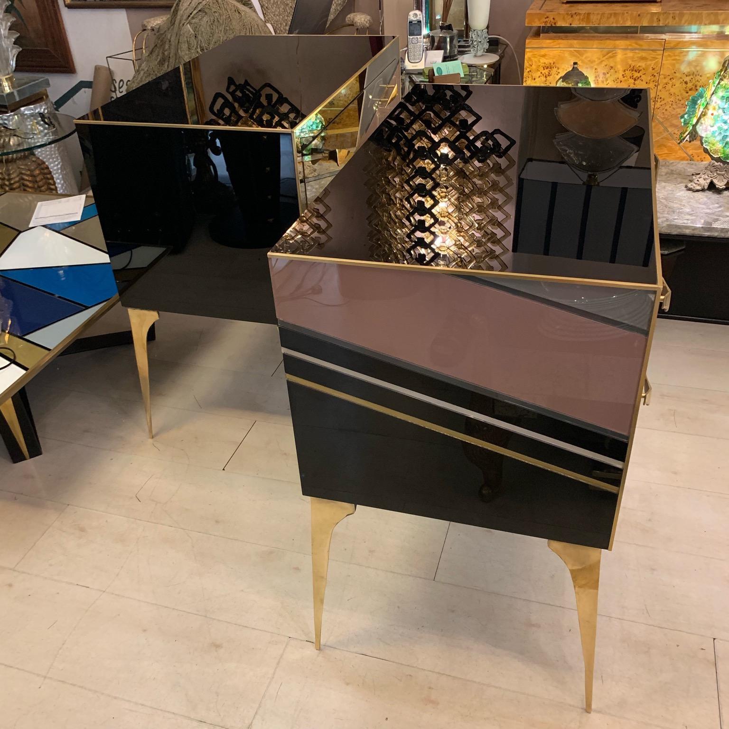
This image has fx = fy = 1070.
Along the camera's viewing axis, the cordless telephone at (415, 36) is 297cm out.
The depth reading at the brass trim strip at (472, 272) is 142cm.
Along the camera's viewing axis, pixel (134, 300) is 221cm out.
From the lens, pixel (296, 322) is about 153cm away.
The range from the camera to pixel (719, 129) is 247cm.
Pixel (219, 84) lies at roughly 225cm from the camera.
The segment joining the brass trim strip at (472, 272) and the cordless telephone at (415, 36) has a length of 174cm.
